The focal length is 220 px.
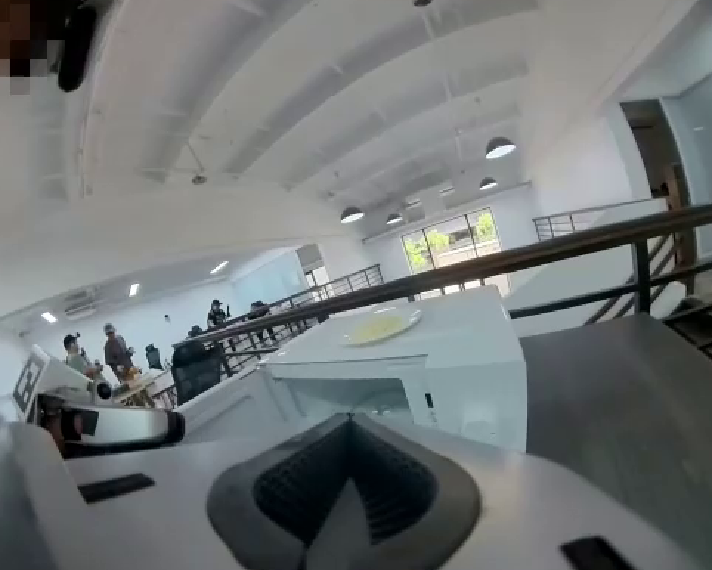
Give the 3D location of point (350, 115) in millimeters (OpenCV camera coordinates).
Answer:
(-79, -2929, 3428)

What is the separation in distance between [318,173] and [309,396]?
211.14 inches

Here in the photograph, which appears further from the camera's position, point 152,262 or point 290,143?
point 290,143

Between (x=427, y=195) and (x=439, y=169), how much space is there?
2.785 feet

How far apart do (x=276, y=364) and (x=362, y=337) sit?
0.173 metres

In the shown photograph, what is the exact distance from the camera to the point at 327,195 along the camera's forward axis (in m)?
6.064

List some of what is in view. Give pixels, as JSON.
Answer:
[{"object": "plate", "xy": [381, 324]}]

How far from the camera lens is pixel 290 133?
11.356ft

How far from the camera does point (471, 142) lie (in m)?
4.596

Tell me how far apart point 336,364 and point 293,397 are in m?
0.222

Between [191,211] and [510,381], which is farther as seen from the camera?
[191,211]

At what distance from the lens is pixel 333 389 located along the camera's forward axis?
564 mm

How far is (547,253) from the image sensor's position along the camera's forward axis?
62.9cm

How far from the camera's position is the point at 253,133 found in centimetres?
311.3

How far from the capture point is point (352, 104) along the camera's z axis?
315.5 cm

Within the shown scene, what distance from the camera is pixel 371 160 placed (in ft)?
16.195

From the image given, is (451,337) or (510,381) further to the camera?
(451,337)

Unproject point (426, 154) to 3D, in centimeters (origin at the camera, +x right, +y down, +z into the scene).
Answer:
(169.2, -319.8, 498.8)
